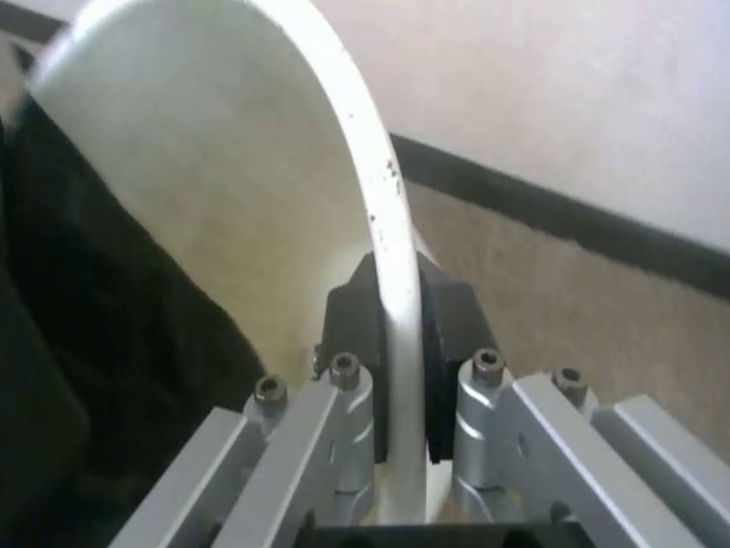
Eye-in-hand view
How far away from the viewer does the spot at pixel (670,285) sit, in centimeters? ~42.9 cm
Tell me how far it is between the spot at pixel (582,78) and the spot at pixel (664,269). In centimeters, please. ~23.2 cm
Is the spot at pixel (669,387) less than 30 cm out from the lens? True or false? false
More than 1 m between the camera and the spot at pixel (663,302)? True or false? false
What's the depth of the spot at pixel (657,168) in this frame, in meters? ~0.342 m
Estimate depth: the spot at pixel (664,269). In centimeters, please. ~42.5 cm
